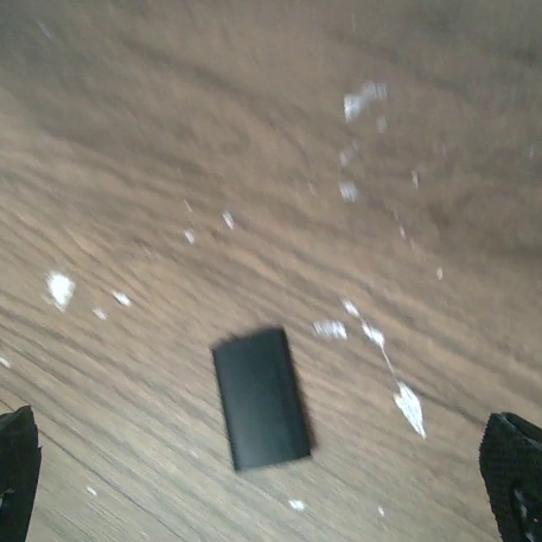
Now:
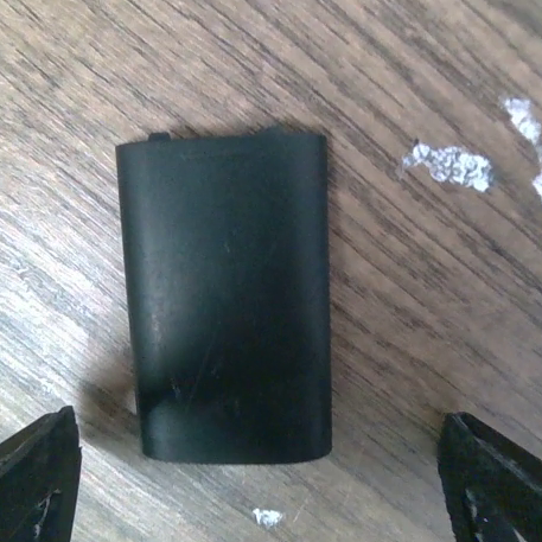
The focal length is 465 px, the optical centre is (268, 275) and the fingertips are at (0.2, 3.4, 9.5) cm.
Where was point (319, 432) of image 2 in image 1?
[302, 446]
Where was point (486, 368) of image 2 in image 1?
[371, 409]
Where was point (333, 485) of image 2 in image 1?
[323, 481]
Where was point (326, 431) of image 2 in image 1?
[306, 444]
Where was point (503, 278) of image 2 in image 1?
[364, 369]
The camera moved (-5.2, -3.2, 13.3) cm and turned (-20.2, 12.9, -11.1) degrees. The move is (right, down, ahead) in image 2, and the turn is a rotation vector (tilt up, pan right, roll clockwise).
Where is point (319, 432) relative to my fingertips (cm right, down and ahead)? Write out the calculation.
Match in image 1: (302, 446)
Lens distortion: small
Corrected for the turn = (302, 446) rotated by (20.2, -12.9, 11.1) degrees = (181, 270)
Disparity in y = 270 - 432 = -162 px
Pixels from centre = 270 - 275 = -5 px
Depth = (focal length · move down - pixels from centre · move ahead) / disparity = (465 · (-3.2) - (-5) · 13.3) / (-162) = (-1488 - (-66.5)) / (-162) = -1421.5 / (-162) = 8.8 cm
Right of the camera = (x - centre x) · depth / focal length = (319 - 268) · 8.8 / 465 = 1.0 cm
Down from the camera = (y - centre y) · depth / focal length = (432 - 275) · 8.8 / 465 = 3.0 cm
Offset = (right, down, depth) - fingertips = (1.0, 3.0, 8.8) - (0.2, 3.4, 9.5) = (0.8, -0.4, -0.7) cm
Would closing now pinch that exact spot? yes
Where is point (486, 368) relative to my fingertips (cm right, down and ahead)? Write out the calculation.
Match in image 1: (371, 409)
Lens distortion: small
Corrected for the turn = (371, 409) rotated by (20.2, -12.9, 11.1) degrees = (252, 247)
Disparity in x = 252 - 486 = -234 px
Pixels from centre = 252 - 268 = -16 px
Depth = (focal length · move right - pixels from centre · move ahead) / disparity = (465 · (-5.2) - (-16) · 13.3) / (-234) = (-2418 - (-212.8)) / (-234) = -2205.2 / (-234) = 9.4 cm
Right of the camera = (x - centre x) · depth / focal length = (486 - 268) · 9.4 / 465 = 4.4 cm
Down from the camera = (y - centre y) · depth / focal length = (368 - 275) · 9.4 / 465 = 1.9 cm
Offset = (right, down, depth) - fingertips = (4.4, 1.9, 9.4) - (0.2, 3.4, 9.5) = (4.2, -1.5, -0.1) cm
Would closing now pinch that exact spot? maybe
